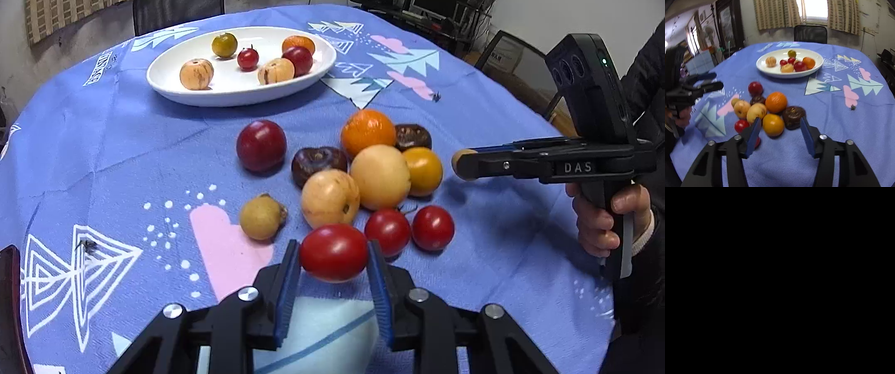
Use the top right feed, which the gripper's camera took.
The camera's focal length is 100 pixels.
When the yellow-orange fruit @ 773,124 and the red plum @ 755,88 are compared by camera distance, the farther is the red plum.
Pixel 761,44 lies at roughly 27.6 in from the camera.
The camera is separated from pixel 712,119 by 7.9 in.
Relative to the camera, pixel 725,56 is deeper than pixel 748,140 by 62.1 in.
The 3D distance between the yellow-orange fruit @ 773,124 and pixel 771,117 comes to 0.5 in.
